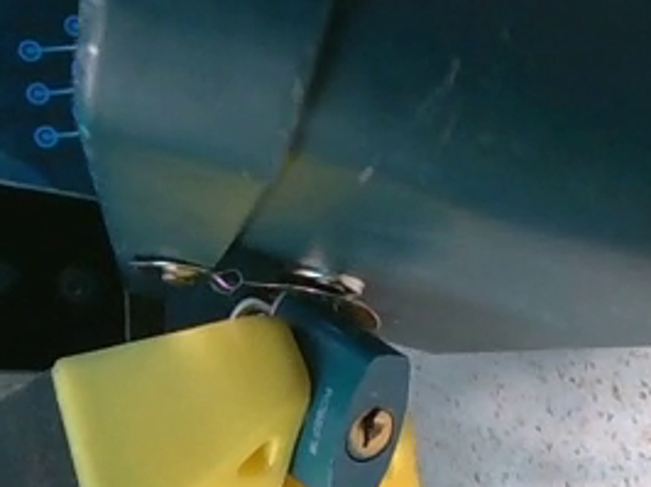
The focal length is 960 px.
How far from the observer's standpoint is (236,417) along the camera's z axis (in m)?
0.134

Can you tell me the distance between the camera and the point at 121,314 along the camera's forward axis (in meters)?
0.223

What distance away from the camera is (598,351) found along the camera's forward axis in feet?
0.822

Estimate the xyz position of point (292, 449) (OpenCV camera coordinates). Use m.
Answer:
(-0.005, 0.030, 0.139)

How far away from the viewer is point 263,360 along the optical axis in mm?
138

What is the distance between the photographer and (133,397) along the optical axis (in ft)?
0.456

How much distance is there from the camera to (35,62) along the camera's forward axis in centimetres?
83.3

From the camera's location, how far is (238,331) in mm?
141

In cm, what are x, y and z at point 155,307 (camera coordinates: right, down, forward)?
(-3.8, 1.5, 21.9)

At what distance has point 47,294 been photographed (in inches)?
8.43

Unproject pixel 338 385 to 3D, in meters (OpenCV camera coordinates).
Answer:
(0.002, 0.020, 0.133)

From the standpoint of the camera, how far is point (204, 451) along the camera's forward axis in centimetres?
13.2
